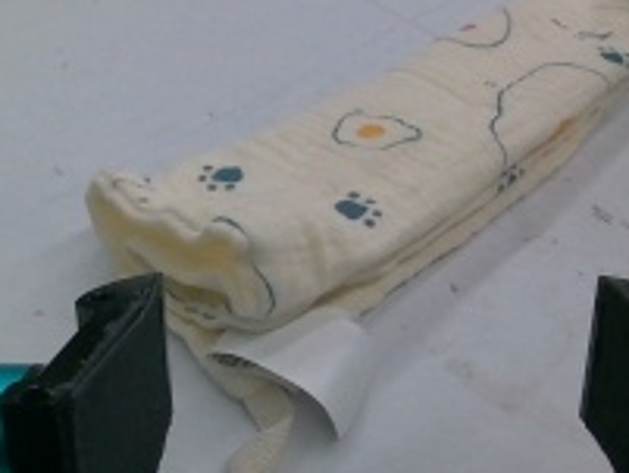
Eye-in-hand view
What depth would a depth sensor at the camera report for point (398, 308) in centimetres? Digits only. 21.3
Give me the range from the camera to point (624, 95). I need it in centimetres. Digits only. 32.5
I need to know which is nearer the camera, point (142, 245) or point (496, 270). point (142, 245)
